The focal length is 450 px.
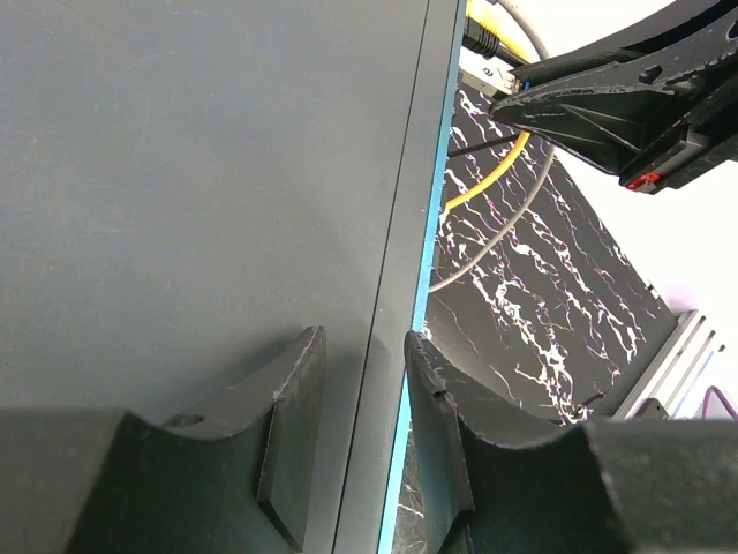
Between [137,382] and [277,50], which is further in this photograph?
[277,50]

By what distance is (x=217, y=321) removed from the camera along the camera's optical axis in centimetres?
14.7

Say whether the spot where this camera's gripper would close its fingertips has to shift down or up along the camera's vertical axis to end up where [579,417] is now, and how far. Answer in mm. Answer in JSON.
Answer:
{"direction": "down", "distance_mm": 163}

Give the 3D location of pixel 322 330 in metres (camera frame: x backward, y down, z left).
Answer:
(-0.143, 0.016, 0.015)

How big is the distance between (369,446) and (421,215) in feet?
0.302

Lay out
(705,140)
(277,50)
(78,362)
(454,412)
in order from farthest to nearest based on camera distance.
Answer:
(705,140), (277,50), (78,362), (454,412)

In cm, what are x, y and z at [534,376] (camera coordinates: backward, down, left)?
(-58.6, 12.5, -21.4)

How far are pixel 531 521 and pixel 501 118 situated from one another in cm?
25.6

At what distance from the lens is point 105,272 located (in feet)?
0.451

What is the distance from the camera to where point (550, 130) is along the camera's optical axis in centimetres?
25.1

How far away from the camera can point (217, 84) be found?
0.545ft

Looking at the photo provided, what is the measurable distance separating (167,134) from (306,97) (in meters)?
0.056

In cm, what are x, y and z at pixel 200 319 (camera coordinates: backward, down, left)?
(-14.5, 1.2, 5.5)

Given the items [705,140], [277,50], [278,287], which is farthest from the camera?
[705,140]

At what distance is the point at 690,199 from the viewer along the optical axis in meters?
0.674

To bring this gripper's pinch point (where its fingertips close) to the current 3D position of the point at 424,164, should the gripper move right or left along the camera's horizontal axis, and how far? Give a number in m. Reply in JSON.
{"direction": "right", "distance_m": 0.025}

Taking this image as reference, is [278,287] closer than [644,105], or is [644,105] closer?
[278,287]

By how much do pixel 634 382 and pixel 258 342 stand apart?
68.7 cm

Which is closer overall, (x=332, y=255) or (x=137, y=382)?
(x=137, y=382)

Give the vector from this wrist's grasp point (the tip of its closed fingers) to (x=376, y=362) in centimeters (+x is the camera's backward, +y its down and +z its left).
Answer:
(-1.4, 1.0, -0.4)

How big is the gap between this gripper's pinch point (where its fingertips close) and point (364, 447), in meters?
0.038

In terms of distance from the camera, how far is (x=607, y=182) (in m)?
0.717

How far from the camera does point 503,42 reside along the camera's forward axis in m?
0.255

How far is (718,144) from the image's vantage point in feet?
0.650

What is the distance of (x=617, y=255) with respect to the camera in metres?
0.716

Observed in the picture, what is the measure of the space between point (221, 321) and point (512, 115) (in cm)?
19.4
